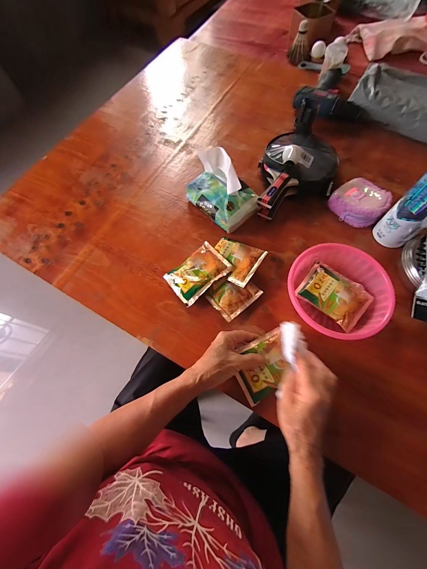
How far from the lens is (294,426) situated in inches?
12.75

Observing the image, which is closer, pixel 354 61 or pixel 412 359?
pixel 412 359

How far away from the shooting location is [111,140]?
0.646 meters

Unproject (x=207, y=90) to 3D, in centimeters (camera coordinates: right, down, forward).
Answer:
(-1.7, -58.7, 73.0)

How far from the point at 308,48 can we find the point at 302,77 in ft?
0.328

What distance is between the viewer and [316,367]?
365mm

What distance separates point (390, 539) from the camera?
112.0 cm

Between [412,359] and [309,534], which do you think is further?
[412,359]

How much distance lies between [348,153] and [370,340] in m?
0.467

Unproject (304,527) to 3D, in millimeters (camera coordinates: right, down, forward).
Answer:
(108, 290, 287)

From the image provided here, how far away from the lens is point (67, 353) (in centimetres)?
94.3

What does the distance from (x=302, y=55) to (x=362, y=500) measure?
194.2cm

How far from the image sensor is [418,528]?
107.9cm

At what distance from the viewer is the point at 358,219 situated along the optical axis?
49.5 cm

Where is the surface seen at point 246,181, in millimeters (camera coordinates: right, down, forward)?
(79, -245, 574)

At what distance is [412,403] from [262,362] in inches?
9.76

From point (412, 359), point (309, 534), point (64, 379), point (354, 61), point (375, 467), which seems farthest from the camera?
point (64, 379)

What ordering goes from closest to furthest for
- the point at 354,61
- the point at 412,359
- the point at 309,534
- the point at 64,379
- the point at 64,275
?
the point at 309,534
the point at 412,359
the point at 64,275
the point at 354,61
the point at 64,379

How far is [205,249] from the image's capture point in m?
0.483

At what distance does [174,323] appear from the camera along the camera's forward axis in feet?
1.479

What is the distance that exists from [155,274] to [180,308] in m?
0.093

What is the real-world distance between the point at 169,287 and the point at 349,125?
25.26 inches

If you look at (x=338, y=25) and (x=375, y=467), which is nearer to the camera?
(x=375, y=467)
